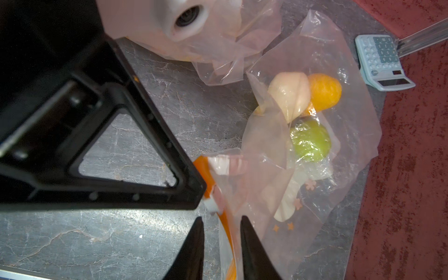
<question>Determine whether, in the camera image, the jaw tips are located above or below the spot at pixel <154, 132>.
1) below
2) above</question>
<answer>1)</answer>
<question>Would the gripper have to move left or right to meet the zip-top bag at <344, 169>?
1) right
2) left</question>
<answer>1)</answer>
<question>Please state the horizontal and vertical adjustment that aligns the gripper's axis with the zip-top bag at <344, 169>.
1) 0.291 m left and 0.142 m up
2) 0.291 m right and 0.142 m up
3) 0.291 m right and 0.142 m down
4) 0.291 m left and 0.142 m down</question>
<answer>3)</answer>
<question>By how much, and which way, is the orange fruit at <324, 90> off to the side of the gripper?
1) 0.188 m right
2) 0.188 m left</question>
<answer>1)</answer>
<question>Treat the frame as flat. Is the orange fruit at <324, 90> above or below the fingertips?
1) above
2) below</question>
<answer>1)</answer>
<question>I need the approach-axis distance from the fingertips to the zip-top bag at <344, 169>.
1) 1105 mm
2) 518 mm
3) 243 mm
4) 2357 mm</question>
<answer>3)</answer>
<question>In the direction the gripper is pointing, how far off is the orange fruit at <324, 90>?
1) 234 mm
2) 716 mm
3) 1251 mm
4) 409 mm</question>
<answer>1)</answer>
